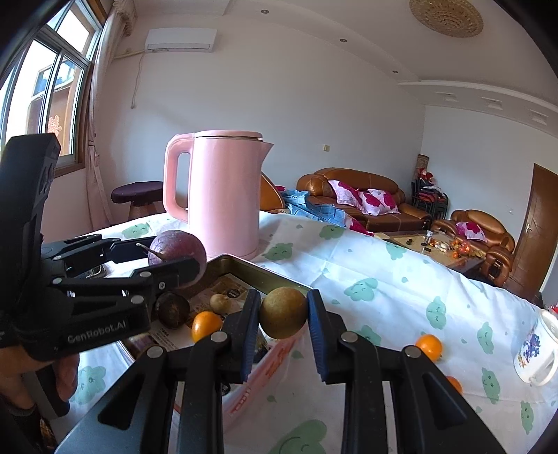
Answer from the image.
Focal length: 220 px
Need to know how much deeper the spot at pixel (133, 188) is than the spot at pixel (307, 306).
[A] 1.08 meters [B] 0.75 meters [C] 1.55 meters [D] 0.52 meters
-> C
The spot at pixel (315, 125) and the spot at pixel (221, 114): which is further from the camera?
[A] the spot at pixel (221, 114) [B] the spot at pixel (315, 125)
-> B
From this vantage point, how far off is the spot at pixel (313, 149)?
[A] 2.67 meters [B] 1.49 meters
-> A
Would you say the spot at pixel (348, 187) sits under 3 meters away from the camera?
[A] Yes [B] No
-> A
Report the depth value at the spot at pixel (154, 105).
[A] 2.61 meters [B] 4.10 meters [C] 1.66 meters [D] 6.44 meters
-> C
